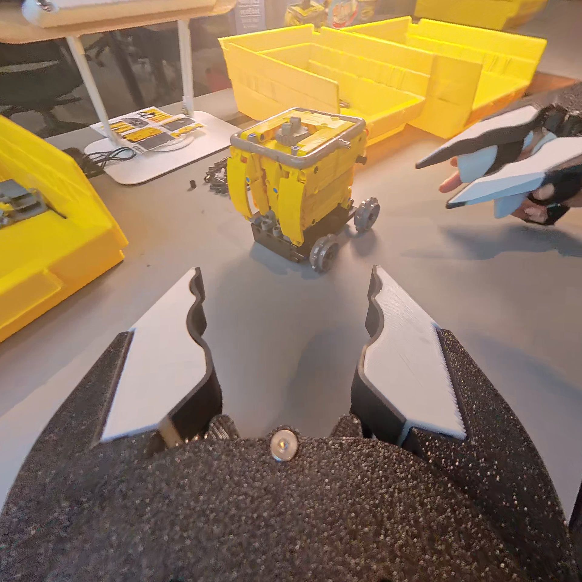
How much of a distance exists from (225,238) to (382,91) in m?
0.41

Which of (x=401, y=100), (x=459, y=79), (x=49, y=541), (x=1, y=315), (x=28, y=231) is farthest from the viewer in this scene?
(x=401, y=100)

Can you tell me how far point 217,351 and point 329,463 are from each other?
0.568 feet

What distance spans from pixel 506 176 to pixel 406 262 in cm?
10.3

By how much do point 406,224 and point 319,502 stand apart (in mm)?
314

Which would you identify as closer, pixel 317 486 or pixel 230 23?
pixel 317 486

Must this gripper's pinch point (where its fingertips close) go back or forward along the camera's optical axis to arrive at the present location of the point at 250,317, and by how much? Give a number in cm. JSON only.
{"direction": "forward", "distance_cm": 7.3}

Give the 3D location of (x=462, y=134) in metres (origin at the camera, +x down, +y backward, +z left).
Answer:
(-0.153, -0.239, -0.168)

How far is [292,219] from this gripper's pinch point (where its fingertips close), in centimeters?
7.3

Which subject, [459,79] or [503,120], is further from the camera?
[459,79]

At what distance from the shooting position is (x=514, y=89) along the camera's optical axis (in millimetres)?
419

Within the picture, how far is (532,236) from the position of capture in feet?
0.94

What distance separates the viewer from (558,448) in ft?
0.55

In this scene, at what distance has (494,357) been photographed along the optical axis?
8.02 inches

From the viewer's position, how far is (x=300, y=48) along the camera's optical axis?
0.49 meters

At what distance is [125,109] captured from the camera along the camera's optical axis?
2.07 m

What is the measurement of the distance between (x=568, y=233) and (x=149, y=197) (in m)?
0.52

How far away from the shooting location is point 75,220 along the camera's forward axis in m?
0.28

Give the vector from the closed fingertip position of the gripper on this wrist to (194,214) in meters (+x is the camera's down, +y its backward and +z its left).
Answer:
(-0.082, -0.156, 0.122)

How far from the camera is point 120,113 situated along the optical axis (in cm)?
201.9

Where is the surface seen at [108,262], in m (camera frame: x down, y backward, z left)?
(-0.029, -0.245, 0.183)

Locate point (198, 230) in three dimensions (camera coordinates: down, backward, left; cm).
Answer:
(-7.3, -29.2, 11.1)

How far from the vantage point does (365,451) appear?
0.05 metres

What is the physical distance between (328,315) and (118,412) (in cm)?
18.3

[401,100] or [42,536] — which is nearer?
[42,536]

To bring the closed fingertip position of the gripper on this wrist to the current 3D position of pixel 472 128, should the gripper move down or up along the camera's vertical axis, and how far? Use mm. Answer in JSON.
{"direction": "up", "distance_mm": 143}

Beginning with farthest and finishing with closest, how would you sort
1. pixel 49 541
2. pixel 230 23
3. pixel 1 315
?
pixel 230 23, pixel 1 315, pixel 49 541
